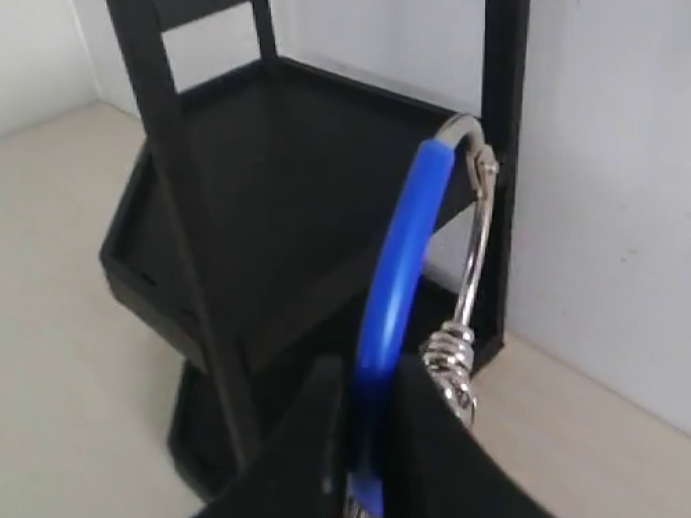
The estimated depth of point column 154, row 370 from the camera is 0.541 metres.
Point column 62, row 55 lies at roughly 0.908 metres from the camera.
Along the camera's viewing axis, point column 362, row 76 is 0.509 metres out.
